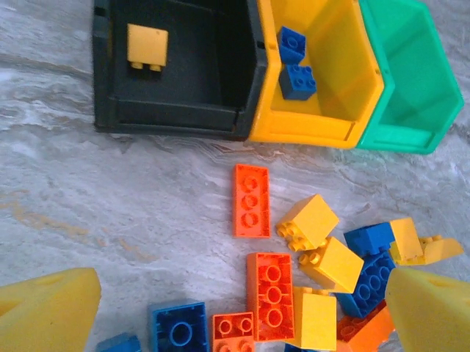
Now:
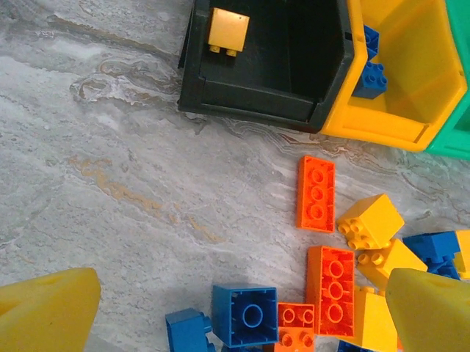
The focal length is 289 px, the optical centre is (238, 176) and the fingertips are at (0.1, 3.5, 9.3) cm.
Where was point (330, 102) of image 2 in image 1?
[251, 110]
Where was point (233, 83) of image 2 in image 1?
[150, 100]
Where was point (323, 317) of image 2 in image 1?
[262, 324]
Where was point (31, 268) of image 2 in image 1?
out of view
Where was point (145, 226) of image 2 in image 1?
[71, 254]
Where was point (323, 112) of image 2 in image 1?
[247, 120]
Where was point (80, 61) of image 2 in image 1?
out of view
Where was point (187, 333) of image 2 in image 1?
out of view
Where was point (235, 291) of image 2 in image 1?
[160, 311]
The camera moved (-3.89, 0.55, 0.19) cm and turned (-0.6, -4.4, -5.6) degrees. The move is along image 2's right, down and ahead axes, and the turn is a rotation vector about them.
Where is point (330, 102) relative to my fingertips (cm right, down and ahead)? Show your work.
Match in image 1: (251, 110)
Lens distortion: small
Without the rotation = (251, 110) rotated by (0.6, 4.4, 5.6) degrees = (280, 109)
Shift in x = 280 - 330 = -50 px
Pixels from centre = 280 - 238 = 42 px
Depth = (focal length × move right - pixels from centre × move ahead) / shift = (289 × (-3.89) - 42 × 0.19) / (-50) = (-1124.21 - 7.98) / (-50) = -1132.19 / (-50) = 22.6 cm
Right of the camera = (x - centre x) × depth / focal length = (330 - 238) × 22.6 / 289 = 7.2 cm
Down from the camera = (y - centre y) × depth / focal length = (102 - 176) × 22.6 / 289 = -5.8 cm
Offset = (right, down, depth) - fingertips = (7.2, -5.8, 22.6) - (0.1, 3.5, 9.3) = (7.1, -9.3, 13.3) cm
Between the fingers? no
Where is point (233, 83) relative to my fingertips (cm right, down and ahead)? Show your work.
Match in image 1: (150, 100)
Lens distortion: small
Without the rotation = (150, 100) rotated by (0.6, 4.4, 5.6) degrees = (181, 91)
Shift in x = 181 - 233 = -52 px
Pixels from centre = 181 - 238 = -57 px
Depth = (focal length × move right - pixels from centre × move ahead) / shift = (289 × (-3.89) - (-57) × 0.19) / (-52) = (-1124.21 - (-10.83)) / (-52) = -1113.38 / (-52) = 21.4 cm
Right of the camera = (x - centre x) × depth / focal length = (233 - 238) × 21.4 / 289 = -0.4 cm
Down from the camera = (y - centre y) × depth / focal length = (83 - 176) × 21.4 / 289 = -6.9 cm
Offset = (right, down, depth) - fingertips = (-0.4, -6.9, 21.4) - (0.1, 3.5, 9.3) = (-0.5, -10.4, 12.1) cm
Between the fingers? no
